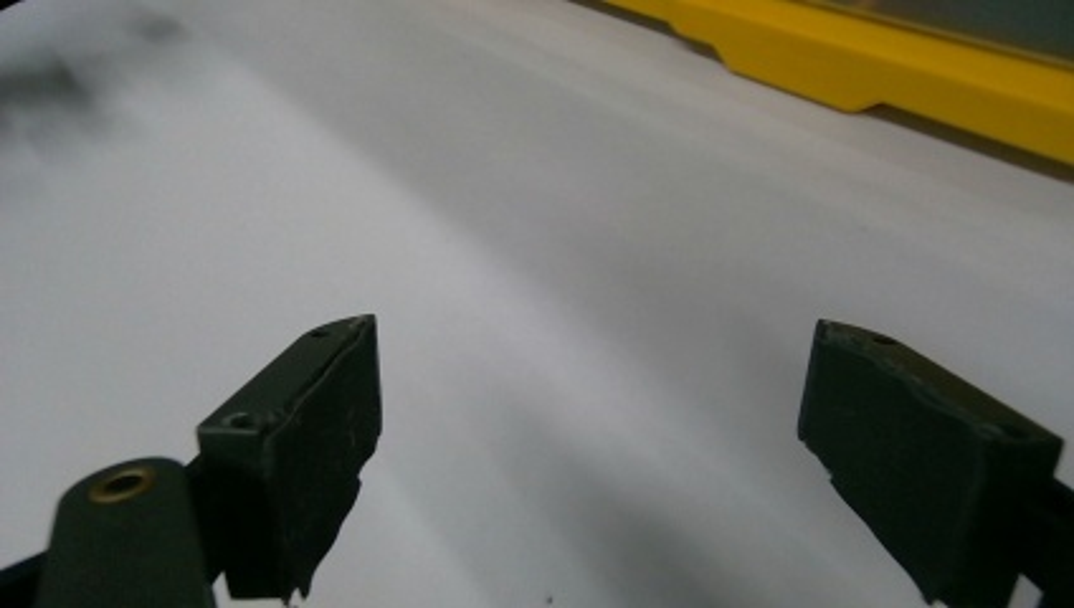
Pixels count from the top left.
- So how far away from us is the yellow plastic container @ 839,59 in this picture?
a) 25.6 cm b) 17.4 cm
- b
